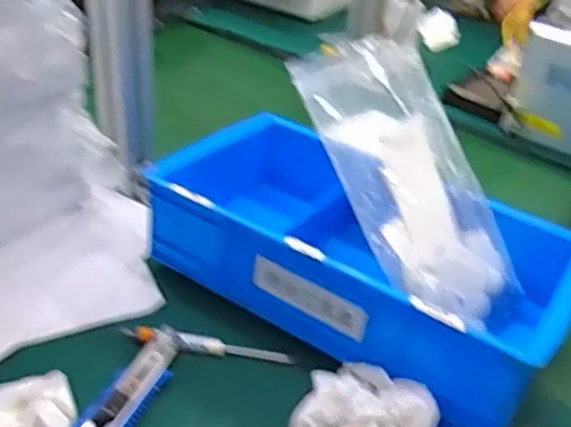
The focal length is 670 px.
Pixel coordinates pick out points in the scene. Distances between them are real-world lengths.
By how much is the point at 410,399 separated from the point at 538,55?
50.3 cm

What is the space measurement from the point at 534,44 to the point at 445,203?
0.329 meters

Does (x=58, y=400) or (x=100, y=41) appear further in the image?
(x=100, y=41)

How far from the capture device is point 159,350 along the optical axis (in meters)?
0.519

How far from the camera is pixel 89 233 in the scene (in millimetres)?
630

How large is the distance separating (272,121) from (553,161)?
1.255ft

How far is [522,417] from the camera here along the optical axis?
0.495m

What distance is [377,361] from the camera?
19.87 inches

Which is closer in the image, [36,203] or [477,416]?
[477,416]

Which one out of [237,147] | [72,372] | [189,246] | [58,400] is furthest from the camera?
[237,147]

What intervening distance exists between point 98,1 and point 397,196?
30.7 centimetres

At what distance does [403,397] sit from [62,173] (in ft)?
1.155

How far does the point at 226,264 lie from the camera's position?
570mm

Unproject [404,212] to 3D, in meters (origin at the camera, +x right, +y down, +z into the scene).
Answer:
(0.099, -0.001, 0.553)

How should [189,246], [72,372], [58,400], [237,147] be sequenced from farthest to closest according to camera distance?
1. [237,147]
2. [189,246]
3. [72,372]
4. [58,400]

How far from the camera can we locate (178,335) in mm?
539

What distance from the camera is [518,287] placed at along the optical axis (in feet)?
1.896

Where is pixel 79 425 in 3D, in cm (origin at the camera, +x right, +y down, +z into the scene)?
(-14.4, 14.8, 46.5)

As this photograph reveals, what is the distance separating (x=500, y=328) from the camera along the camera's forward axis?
22.22 inches

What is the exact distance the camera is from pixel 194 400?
1.648 ft

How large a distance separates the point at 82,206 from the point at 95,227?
0.078ft

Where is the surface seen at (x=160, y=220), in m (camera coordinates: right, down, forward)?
(-0.109, 0.007, 0.584)

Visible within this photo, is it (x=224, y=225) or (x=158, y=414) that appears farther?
(x=224, y=225)
